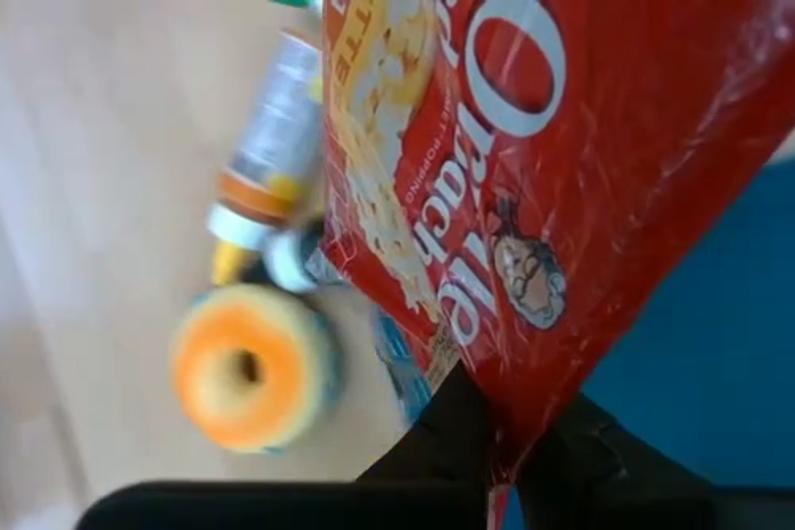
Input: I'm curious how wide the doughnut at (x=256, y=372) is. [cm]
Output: 8.1 cm
